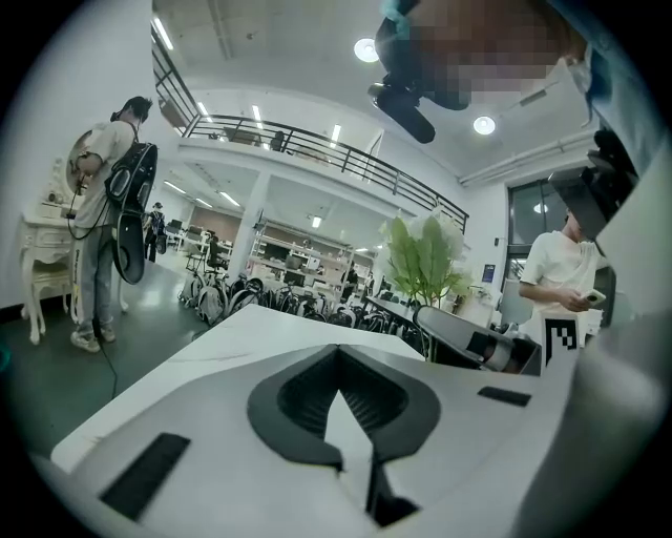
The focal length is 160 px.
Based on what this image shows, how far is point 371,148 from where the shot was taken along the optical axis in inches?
165.61

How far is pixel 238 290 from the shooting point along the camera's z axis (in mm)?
2102

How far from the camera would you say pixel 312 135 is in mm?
2792

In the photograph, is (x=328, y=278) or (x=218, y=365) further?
(x=328, y=278)

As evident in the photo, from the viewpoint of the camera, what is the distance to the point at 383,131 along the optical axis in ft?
10.77

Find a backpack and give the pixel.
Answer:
(130,197)

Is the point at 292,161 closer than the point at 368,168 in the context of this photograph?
Yes

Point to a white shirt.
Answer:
(562, 274)

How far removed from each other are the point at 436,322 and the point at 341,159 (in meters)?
3.79

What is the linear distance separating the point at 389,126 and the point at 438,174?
6.152 feet

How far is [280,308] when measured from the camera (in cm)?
201.0

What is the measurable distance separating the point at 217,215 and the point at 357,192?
21.364ft

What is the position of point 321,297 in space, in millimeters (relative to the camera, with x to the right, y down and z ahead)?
(-227, 496, 2670)

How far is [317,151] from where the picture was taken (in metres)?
2.89

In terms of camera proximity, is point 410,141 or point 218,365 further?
point 410,141

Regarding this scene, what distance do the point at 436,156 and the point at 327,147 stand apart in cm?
303.2

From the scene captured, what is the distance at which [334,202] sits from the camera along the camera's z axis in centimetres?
329.6

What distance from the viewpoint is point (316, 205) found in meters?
3.81

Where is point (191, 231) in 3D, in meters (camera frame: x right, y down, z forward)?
(-5.334, -1.384, 4.650)

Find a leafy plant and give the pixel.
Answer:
(420, 257)
